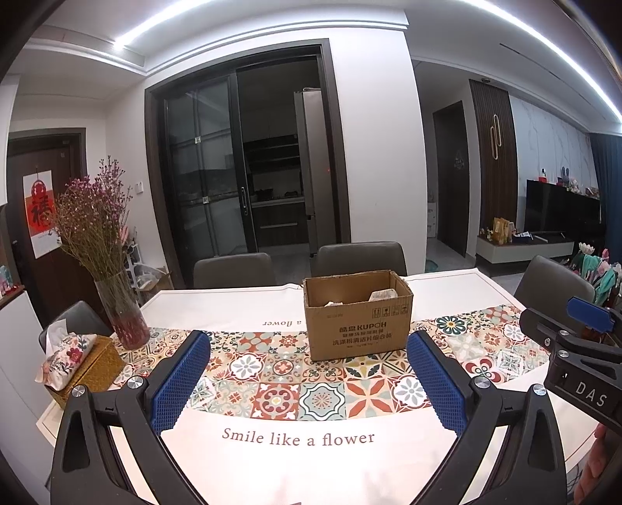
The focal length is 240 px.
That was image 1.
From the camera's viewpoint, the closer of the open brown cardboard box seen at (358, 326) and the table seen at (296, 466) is the table.
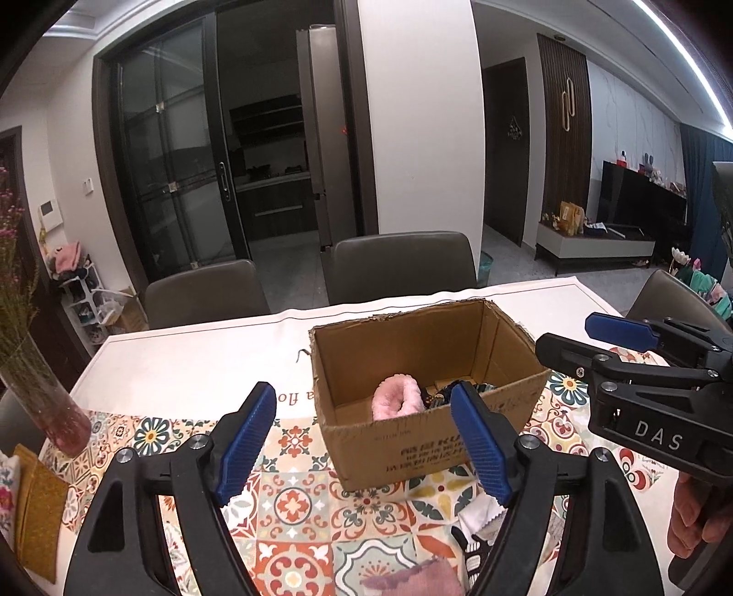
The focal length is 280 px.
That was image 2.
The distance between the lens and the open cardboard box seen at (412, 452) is 0.25m.
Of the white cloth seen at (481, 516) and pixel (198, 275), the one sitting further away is pixel (198, 275).
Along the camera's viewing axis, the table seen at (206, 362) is 0.51m out.
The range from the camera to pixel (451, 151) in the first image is 2.70m.
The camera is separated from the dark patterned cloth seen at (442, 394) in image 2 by 0.36m.
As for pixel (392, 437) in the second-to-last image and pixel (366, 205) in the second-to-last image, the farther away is pixel (366, 205) in the second-to-last image.
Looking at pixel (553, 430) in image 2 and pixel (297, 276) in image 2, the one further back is pixel (297, 276) in image 2.
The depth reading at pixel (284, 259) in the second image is 2.78m.
